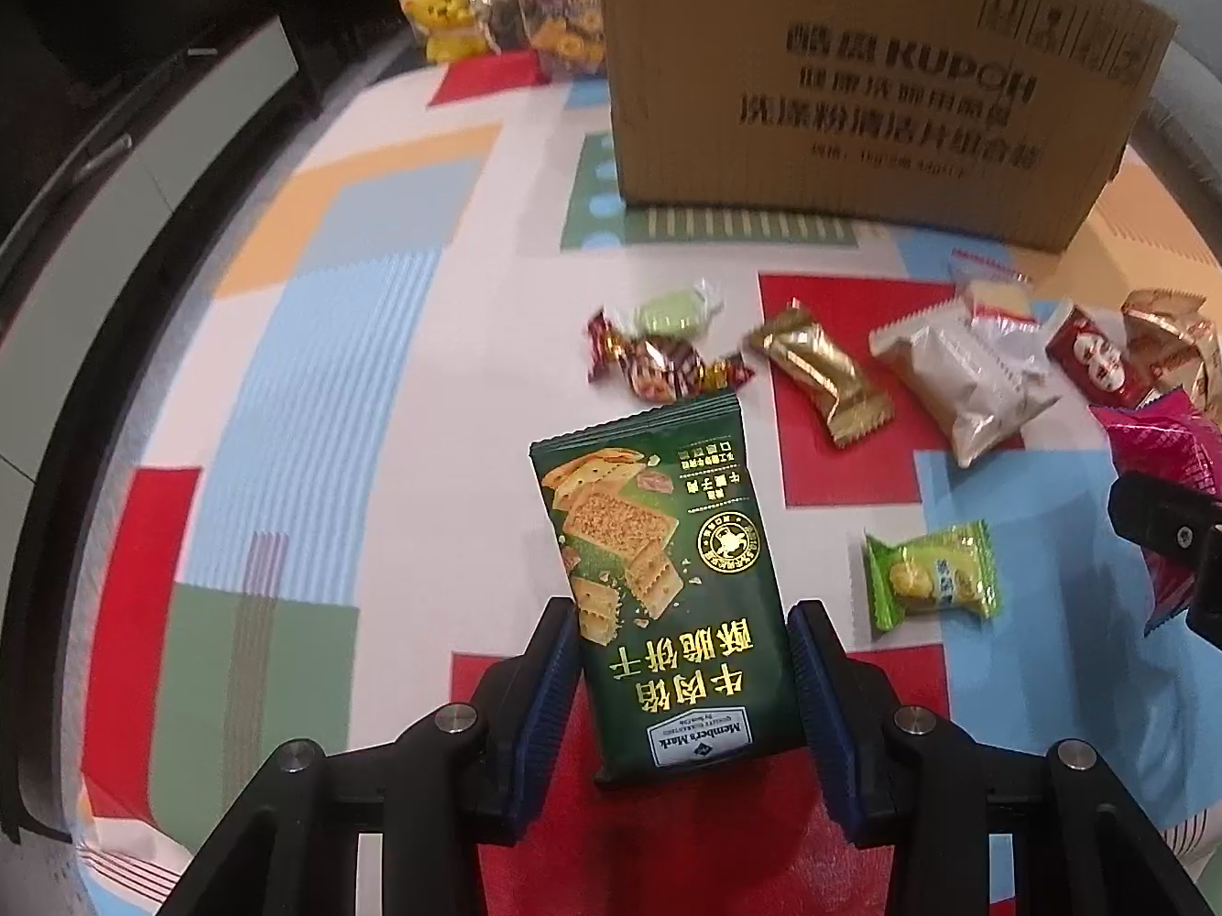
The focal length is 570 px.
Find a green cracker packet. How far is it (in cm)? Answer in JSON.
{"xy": [647, 498], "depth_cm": 12.5}
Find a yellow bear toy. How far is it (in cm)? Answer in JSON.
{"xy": [439, 27], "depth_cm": 32.3}
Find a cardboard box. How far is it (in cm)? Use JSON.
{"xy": [840, 52], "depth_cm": 15.9}
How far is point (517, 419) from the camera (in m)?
0.193
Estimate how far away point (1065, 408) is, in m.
0.193
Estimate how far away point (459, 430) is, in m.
0.192
